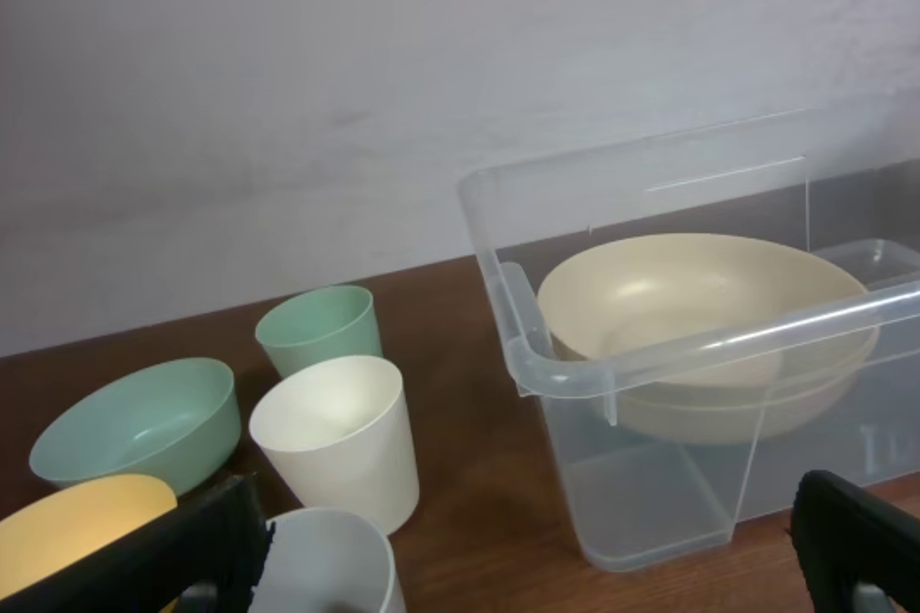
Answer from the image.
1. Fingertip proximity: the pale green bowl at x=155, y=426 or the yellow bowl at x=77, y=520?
the yellow bowl
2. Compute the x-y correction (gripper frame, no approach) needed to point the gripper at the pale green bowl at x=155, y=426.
28.7 cm to the left, then 19.1 cm down
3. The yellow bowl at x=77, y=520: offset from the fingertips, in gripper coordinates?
25.2 cm to the left, then 16.6 cm down, then 14.8 cm forward
